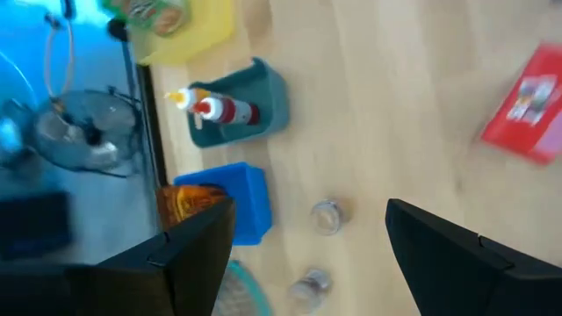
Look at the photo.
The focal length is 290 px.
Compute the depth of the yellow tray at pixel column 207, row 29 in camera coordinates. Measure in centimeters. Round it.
Roughly 46 cm from the viewpoint.

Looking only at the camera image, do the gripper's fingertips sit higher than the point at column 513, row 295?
Yes.

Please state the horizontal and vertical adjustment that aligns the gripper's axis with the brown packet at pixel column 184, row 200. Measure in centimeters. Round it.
Shift 15 cm left and 14 cm down.

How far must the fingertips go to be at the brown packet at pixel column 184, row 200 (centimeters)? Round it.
About 34 cm.

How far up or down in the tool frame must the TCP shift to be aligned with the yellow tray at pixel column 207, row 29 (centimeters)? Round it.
It's 10 cm up.

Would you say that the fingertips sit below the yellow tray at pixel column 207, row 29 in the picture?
Yes.

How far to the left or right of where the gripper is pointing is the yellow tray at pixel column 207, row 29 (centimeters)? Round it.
From here, 14 cm left.

